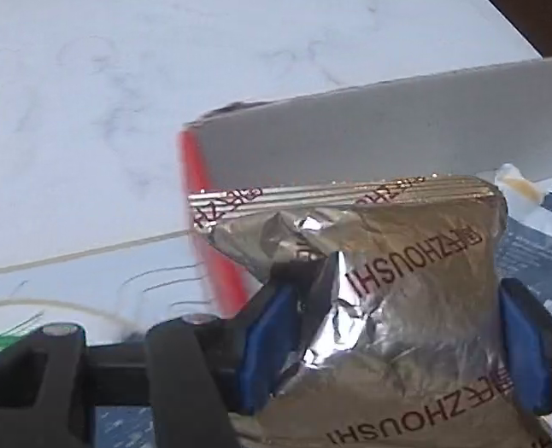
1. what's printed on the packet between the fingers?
repeated ZHOUSHI lettering in dark red
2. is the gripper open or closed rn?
It's partly open, with the packet between its fingers.
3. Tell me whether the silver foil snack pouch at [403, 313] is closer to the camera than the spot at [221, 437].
No.
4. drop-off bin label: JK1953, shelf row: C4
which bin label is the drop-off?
JK1953
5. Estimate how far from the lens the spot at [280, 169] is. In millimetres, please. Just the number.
307
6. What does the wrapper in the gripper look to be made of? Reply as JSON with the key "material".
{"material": "shiny metallic foil or foil-like plastic"}
